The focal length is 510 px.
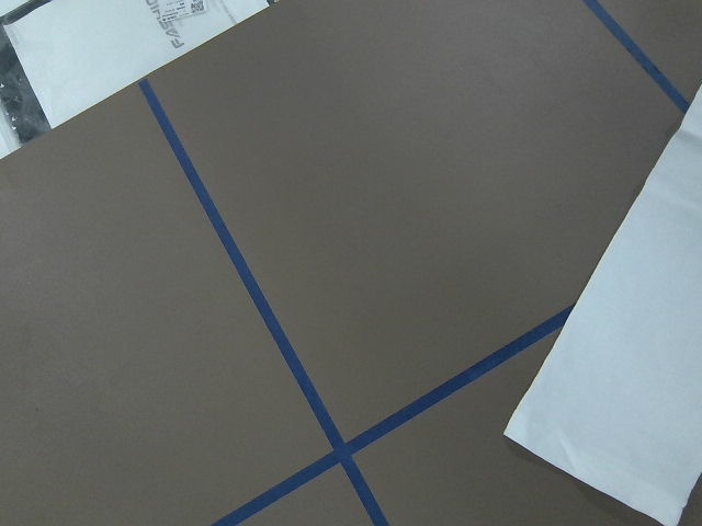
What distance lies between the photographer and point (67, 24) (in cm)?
60.9

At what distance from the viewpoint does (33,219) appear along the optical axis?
1.537 feet

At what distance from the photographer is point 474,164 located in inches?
17.44

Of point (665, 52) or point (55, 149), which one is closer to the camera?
point (665, 52)

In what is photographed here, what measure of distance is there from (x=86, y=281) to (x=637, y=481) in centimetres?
47.2

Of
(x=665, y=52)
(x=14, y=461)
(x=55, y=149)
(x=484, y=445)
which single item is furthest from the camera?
(x=55, y=149)

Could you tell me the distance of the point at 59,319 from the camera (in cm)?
44.3

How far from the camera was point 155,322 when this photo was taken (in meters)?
0.434

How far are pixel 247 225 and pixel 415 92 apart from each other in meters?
0.194

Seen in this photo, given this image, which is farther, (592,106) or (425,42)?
(425,42)

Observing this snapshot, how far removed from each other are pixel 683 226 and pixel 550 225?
0.105 m

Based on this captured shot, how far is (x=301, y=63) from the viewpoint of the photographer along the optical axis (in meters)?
0.483

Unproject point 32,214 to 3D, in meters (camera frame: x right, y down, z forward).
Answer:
(-0.295, -0.048, 0.470)

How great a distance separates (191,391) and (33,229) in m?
0.216

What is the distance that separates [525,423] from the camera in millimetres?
388

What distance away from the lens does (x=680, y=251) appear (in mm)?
408

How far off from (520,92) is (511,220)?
12.2 cm

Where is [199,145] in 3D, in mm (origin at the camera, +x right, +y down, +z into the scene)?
(-141, -112, 472)

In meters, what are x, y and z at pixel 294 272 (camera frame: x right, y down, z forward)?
(-0.048, 0.005, 0.434)

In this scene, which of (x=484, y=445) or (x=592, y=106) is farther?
(x=592, y=106)

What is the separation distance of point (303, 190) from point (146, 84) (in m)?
0.194

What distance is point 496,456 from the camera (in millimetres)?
385

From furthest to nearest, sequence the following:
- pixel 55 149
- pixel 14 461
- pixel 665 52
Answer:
pixel 55 149 → pixel 665 52 → pixel 14 461
